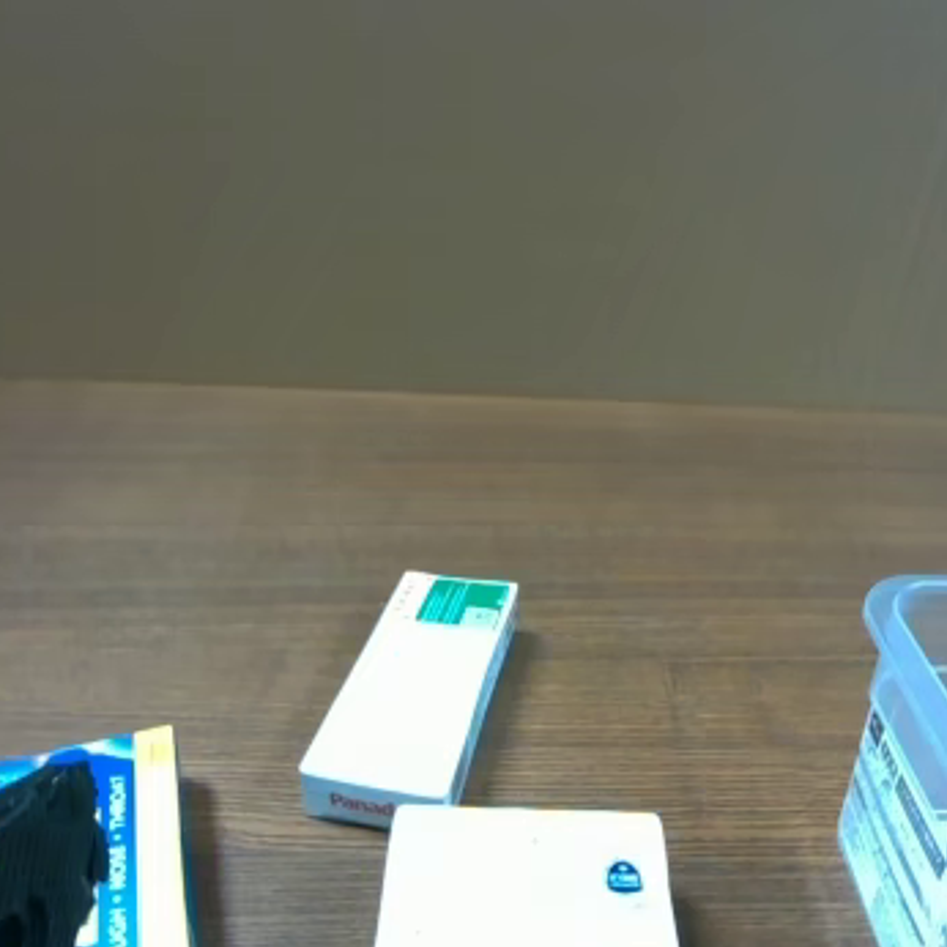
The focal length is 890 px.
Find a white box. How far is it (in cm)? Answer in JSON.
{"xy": [529, 890], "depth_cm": 24.0}
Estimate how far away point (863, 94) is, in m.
0.528
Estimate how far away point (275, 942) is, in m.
0.261
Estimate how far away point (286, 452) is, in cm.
53.3
